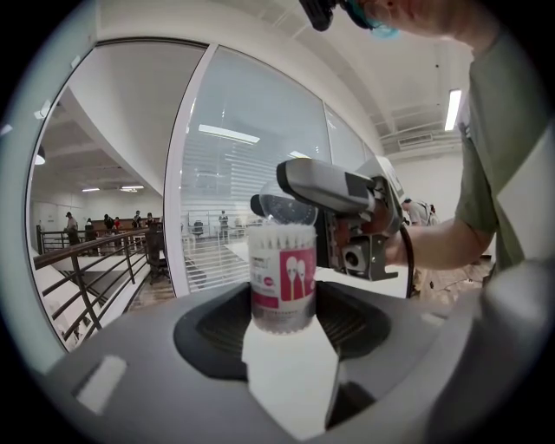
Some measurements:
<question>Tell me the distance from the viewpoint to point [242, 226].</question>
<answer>From the viewpoint of this photo, point [242, 226] is 0.609m away.</answer>
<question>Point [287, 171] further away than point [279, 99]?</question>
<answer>no</answer>
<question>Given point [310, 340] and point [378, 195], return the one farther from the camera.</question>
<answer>From the camera's viewpoint, the farther of point [310, 340] and point [378, 195] is point [310, 340].</answer>
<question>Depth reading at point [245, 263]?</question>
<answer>From the viewpoint of this photo, point [245, 263] is 0.619m away.</answer>
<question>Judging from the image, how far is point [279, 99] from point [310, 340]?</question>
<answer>The straight-line distance between point [279, 99] and point [310, 340] is 1.301m.</answer>
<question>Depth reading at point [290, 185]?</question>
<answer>Relative to the camera, point [290, 185] sits at a depth of 0.081m.</answer>
